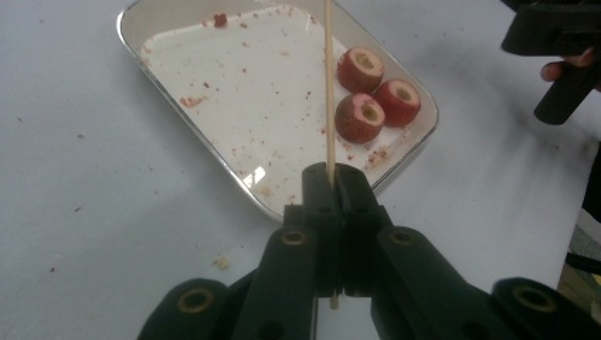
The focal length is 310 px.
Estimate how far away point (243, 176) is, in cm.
14.5
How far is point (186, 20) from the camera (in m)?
0.178
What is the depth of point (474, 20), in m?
0.348
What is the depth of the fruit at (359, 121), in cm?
18.1
